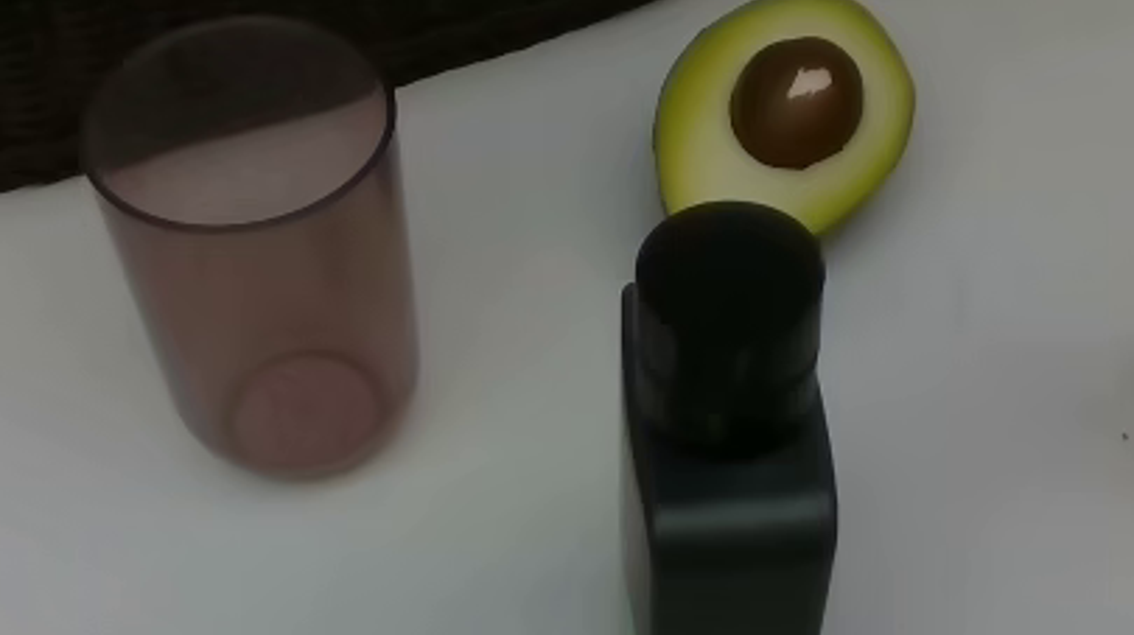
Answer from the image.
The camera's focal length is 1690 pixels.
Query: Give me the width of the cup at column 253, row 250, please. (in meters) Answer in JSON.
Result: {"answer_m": 0.064}
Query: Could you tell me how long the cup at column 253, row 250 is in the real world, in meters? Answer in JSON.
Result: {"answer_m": 0.111}
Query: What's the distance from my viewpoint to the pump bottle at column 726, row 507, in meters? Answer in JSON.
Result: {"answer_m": 0.294}
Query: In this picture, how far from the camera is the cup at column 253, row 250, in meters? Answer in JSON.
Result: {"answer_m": 0.347}
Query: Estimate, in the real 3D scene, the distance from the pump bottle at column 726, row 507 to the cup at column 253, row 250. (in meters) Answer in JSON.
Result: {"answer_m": 0.117}
